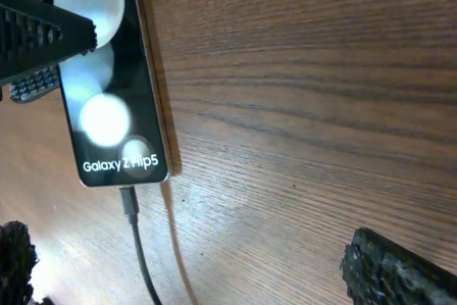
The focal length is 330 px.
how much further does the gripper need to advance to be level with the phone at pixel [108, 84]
13.7 cm
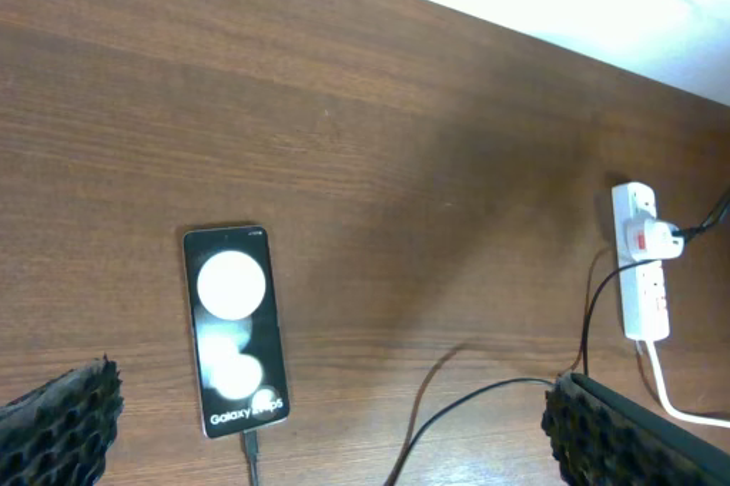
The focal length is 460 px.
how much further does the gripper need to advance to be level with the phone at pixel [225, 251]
27.1 cm
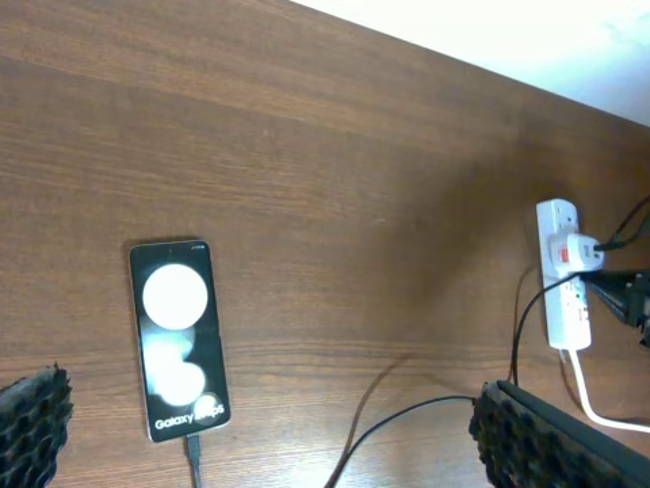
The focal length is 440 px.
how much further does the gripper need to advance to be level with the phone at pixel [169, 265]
27.1 cm
